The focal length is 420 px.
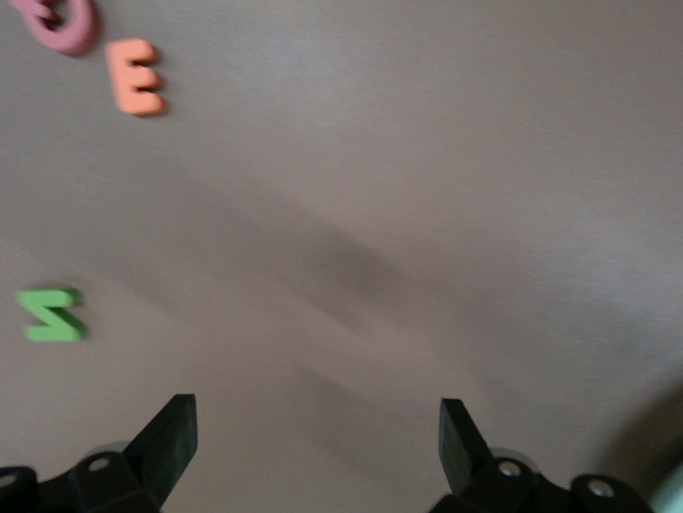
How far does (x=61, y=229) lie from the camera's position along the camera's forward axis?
224 millimetres

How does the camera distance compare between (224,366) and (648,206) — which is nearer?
(648,206)

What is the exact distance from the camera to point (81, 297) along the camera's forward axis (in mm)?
231

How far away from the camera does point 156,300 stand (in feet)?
0.740

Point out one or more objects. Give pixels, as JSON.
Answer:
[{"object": "pink ring", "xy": [66, 25]}]

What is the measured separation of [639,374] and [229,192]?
8.72 inches

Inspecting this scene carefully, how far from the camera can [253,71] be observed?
0.193 metres

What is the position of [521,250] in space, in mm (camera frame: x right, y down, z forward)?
(84, -5, 196)

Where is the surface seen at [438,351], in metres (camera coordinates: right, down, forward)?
(0.048, 0.046, 0.212)

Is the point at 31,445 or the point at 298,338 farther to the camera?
the point at 31,445

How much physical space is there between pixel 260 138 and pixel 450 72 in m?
0.093

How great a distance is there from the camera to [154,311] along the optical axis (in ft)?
0.745

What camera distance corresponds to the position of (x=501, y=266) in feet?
0.651

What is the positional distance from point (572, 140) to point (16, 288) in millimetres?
302

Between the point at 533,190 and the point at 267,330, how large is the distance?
0.149 m

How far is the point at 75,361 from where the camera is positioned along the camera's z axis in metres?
0.241

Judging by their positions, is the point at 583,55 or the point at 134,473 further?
the point at 583,55

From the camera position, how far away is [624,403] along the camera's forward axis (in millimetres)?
205
